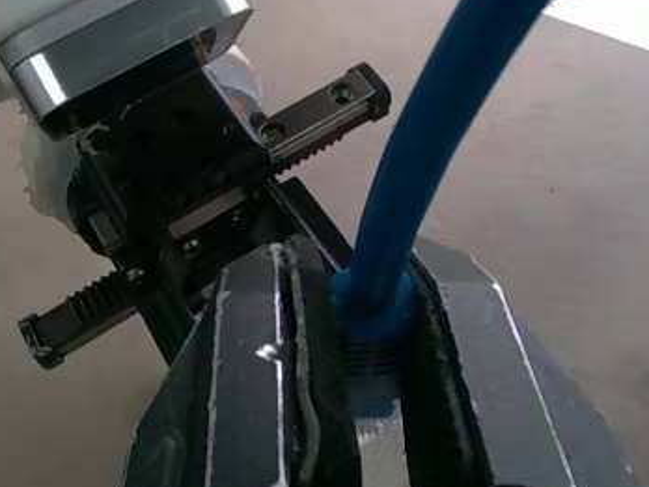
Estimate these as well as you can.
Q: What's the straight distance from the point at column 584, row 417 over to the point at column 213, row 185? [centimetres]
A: Straight line: 10.9 cm.
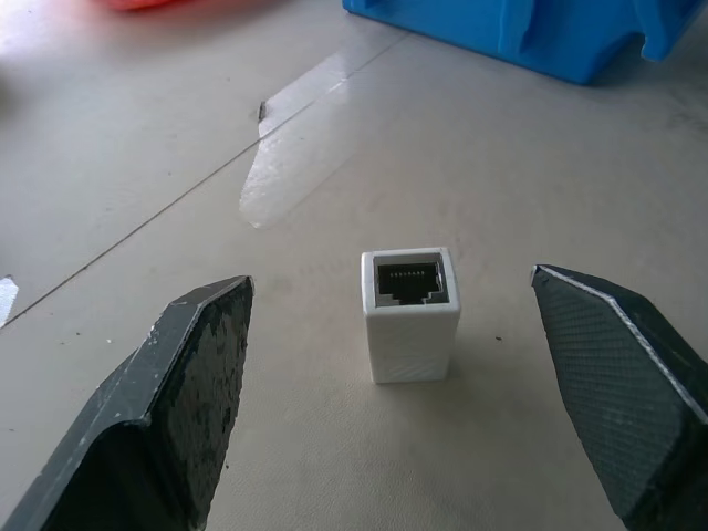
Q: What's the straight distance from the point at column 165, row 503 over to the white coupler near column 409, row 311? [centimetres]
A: Straight line: 5.8 cm.
